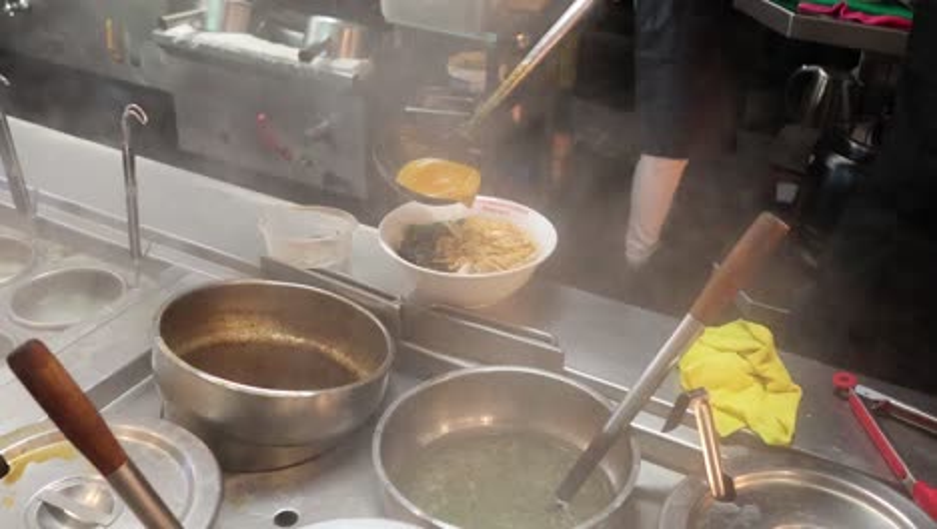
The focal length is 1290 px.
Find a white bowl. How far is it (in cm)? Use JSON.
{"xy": [467, 283], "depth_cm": 154.4}
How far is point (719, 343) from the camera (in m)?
1.484
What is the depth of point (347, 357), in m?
1.479
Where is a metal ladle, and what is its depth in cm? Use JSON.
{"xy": [679, 341], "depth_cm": 125.0}
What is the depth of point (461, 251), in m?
1.615
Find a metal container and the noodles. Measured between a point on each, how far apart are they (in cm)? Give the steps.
Metal container: pixel (269, 369), depth ~ 145.8 cm
Noodles: pixel (469, 245), depth ~ 163.0 cm
Difference in the image plane ~ 26.7 cm
Depth difference = 163.0 - 145.8 = 17.2 cm
Straight-line distance = sqrt(difference in the image plane**2 + depth difference**2) = sqrt(26.7**2 + 17.2**2) = 31.8 cm
